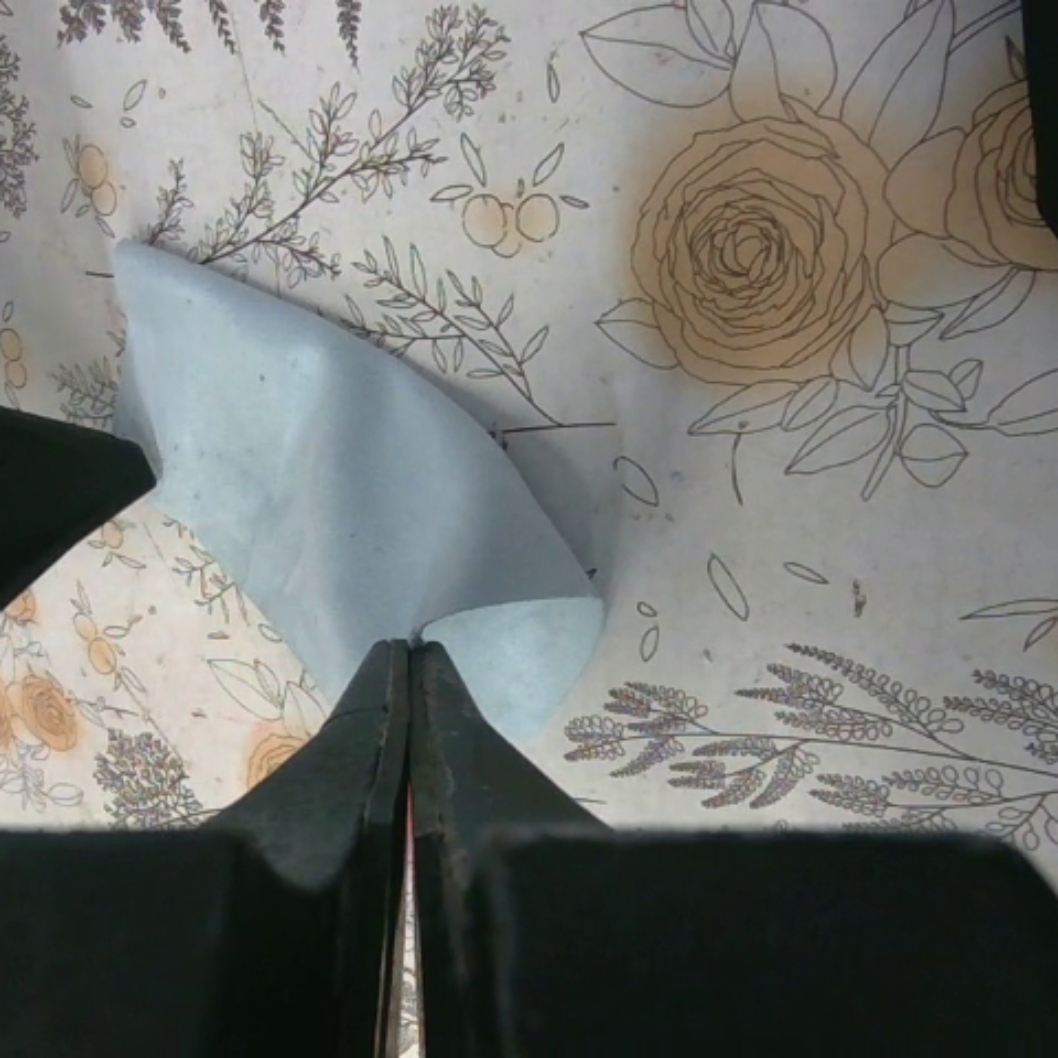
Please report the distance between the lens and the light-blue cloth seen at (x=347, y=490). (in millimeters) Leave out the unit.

190

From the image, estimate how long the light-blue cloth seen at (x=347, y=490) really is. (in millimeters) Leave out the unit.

142

